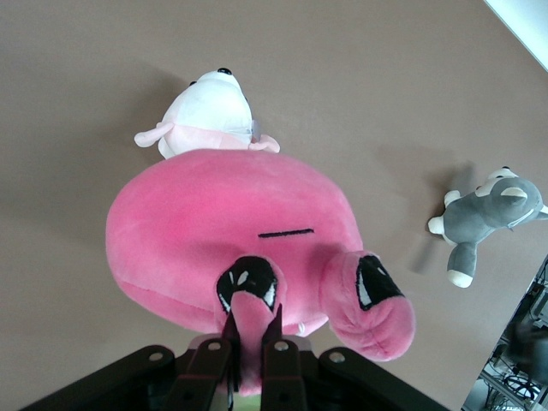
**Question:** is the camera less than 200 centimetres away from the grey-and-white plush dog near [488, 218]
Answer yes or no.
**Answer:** Yes.

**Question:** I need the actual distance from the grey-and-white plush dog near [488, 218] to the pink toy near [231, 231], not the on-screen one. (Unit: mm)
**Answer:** 656 millimetres.

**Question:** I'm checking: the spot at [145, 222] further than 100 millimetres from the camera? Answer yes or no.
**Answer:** Yes.

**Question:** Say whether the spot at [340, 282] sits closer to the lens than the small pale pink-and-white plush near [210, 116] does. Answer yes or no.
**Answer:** Yes.

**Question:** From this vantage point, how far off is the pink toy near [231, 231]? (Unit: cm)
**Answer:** 18.7 centimetres.

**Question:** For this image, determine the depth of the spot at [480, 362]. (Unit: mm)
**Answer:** 1021 millimetres.

